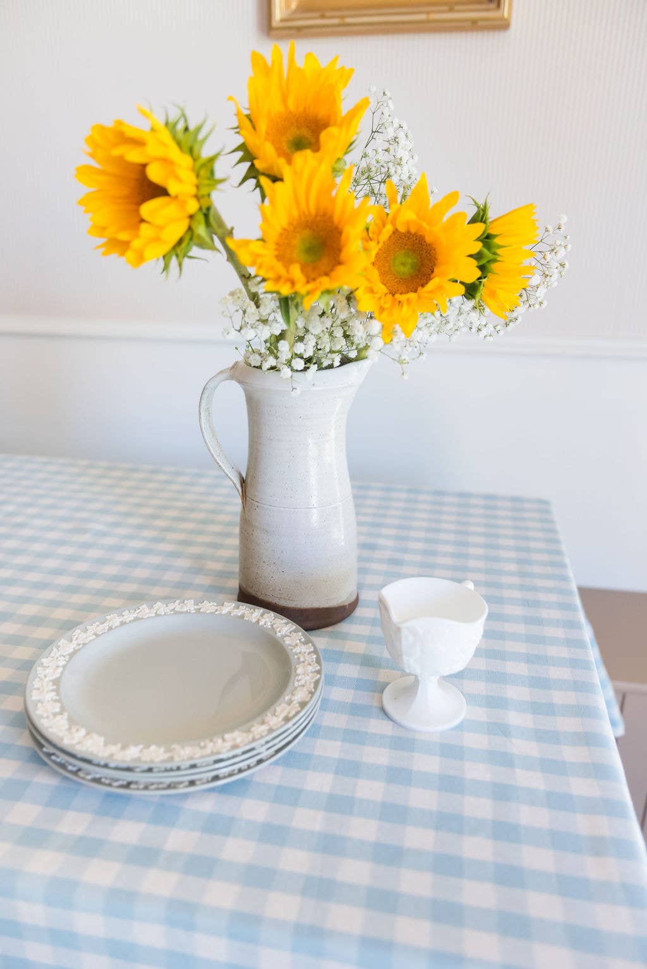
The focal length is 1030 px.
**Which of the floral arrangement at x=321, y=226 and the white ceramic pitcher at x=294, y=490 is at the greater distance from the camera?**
the white ceramic pitcher

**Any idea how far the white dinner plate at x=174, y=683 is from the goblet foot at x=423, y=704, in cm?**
around 19.6 centimetres

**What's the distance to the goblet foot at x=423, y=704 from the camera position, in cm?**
around 79.8 centimetres

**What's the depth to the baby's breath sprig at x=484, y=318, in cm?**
around 84.2 centimetres

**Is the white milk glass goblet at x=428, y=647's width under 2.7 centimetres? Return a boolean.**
false

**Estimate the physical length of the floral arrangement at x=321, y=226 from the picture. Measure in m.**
around 0.336 metres

